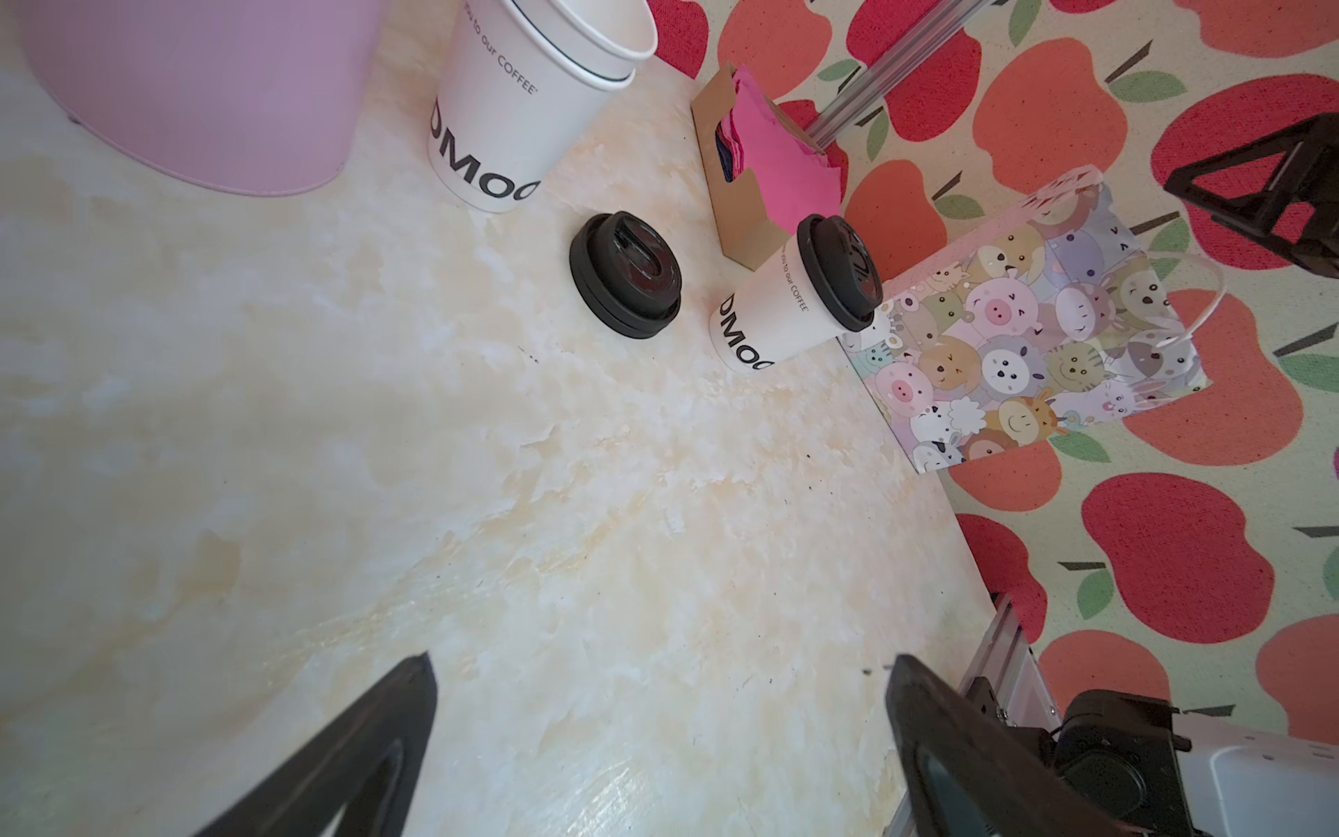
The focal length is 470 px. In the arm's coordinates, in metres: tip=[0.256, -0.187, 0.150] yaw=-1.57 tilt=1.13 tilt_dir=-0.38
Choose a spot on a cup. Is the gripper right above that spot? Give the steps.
Cup: at (811, 294)
Spot straight below the gripper: (436, 695)
Gap right in the picture ≈ 0.174 m
Gap up in the picture ≈ 0.228 m
Picture right, in the arm's axes = (cos(yaw), sin(yaw)) = (cos(-1.57), sin(-1.57)) = (0.001, -1.000)
Picture up, in the arm's axes = (-sin(yaw), cos(yaw)) = (1.000, 0.001)
Move = gap right × picture right + gap up × picture up = 0.174 × (0.001, -1.000) + 0.228 × (1.000, 0.001) = (0.228, -0.174) m
New position = tip + move = (0.256, -0.187) + (0.228, -0.174) = (0.484, -0.361) m
Length of the move = √(0.228² + (-0.174)²) = 0.287 m
Lined up (within 0.02 m)? 0.287 ≥ 0.02, so no
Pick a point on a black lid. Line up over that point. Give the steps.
Black lid: at (621, 257)
Spot straight below the gripper: (436, 695)
Gap right in the picture ≈ 0.056 m
Gap up in the picture ≈ 0.241 m
Picture right, in the arm's axes = (cos(yaw), sin(yaw)) = (cos(-1.57), sin(-1.57)) = (0.001, -1.000)
Picture up, in the arm's axes = (-sin(yaw), cos(yaw)) = (1.000, 0.001)
Move = gap right × picture right + gap up × picture up = 0.056 × (0.001, -1.000) + 0.241 × (1.000, 0.001) = (0.241, -0.056) m
New position = tip + move = (0.256, -0.187) + (0.241, -0.056) = (0.497, -0.243) m
Length of the move = √(0.241² + (-0.056)²) = 0.247 m
Lined up before moving (within 0.02 m)? 0.247 ≥ 0.02, so no
